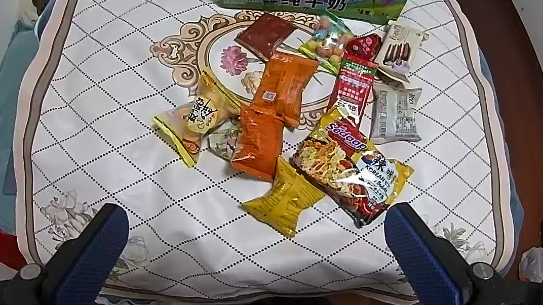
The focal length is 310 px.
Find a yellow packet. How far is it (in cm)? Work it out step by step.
Position in the image: (190, 121)
Edge pixels: (172, 142), (227, 90)
Apparent size = sqrt((227 - 172)^2 + (142 - 90)^2) = 76 px
Physical size: about 9.3 cm
Depth = focal length * physical size / apparent size = 310 * 9.3 / 76 = 37.9 cm
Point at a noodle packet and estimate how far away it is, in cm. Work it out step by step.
Position in the image: (292, 194)
Edge pixels: (265, 222), (302, 177)
Apparent size = sqrt((302 - 265)^2 + (222 - 177)^2) = 58 px
Physical size: about 6.3 cm
Depth = focal length * physical size / apparent size = 310 * 6.3 / 58 = 33.7 cm
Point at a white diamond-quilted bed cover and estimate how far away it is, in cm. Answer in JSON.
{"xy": [133, 27], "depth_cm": 41.3}
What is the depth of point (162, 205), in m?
0.33
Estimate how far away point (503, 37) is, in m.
1.40
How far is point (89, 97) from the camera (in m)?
0.37
